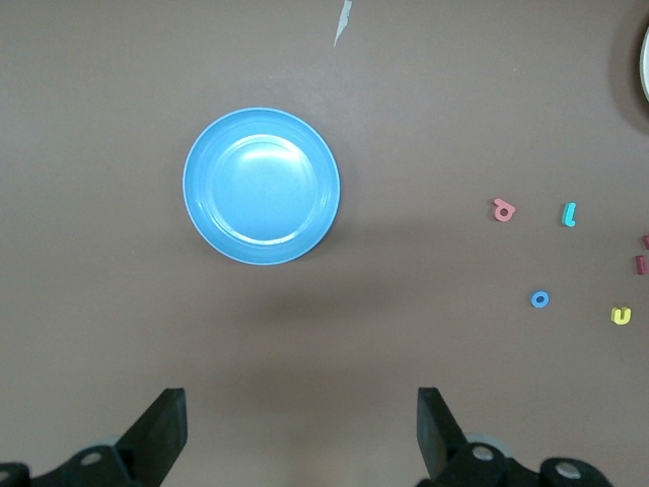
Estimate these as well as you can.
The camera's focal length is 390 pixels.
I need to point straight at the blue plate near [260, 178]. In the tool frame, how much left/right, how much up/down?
0.079 m to the left, 0.122 m up
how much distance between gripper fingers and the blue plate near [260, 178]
0.389 m
